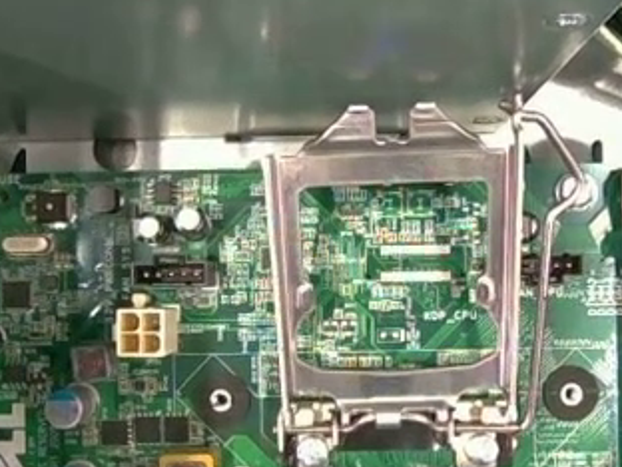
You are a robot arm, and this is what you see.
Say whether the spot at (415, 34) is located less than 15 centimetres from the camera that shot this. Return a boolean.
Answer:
true
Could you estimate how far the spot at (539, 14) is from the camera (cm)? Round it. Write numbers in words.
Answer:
ten centimetres
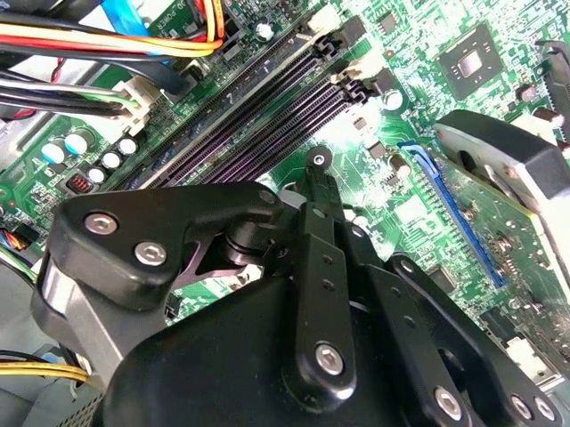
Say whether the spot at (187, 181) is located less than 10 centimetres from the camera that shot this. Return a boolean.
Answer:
false
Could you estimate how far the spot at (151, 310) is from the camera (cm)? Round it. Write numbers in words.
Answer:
seven centimetres
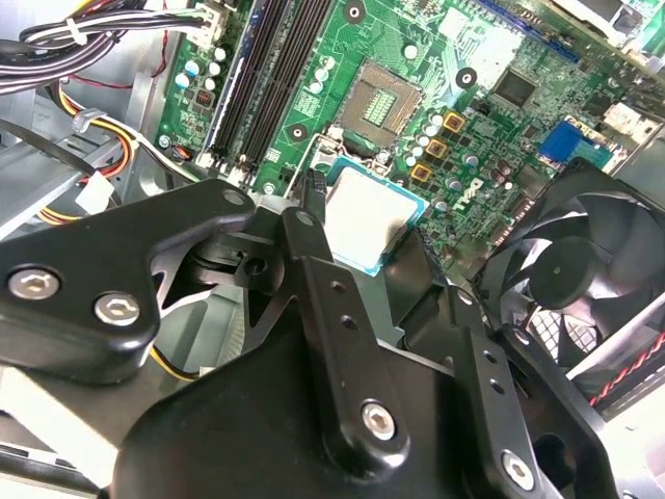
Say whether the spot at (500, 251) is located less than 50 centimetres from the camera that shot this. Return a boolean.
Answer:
true
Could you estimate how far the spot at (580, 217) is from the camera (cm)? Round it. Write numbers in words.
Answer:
twenty-two centimetres
